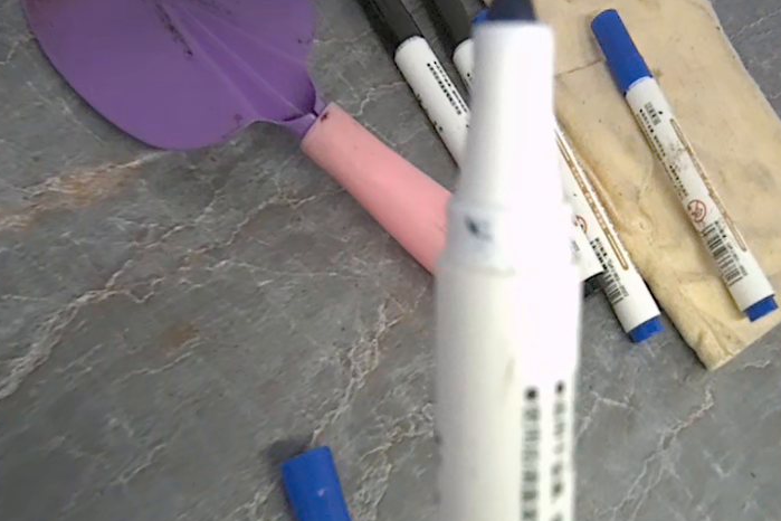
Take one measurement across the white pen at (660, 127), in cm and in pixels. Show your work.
Actual size ≈ 13.6 cm
Endpoints: (598, 15), (765, 316)
Size in the image = √((765 − 598)² + (316 − 15)²) = 344 px
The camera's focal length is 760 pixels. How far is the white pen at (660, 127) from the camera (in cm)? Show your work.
Distance from the camera = focal length × actual size / size in the image = 760 × 13.6 / 344 = 30.0 cm
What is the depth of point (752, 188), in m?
0.344
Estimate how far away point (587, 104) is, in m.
0.307
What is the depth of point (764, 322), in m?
0.311
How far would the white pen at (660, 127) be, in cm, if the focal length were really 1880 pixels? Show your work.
Distance from the camera = focal length × actual size / size in the image = 1880 × 13.6 / 344 = 74.3 cm
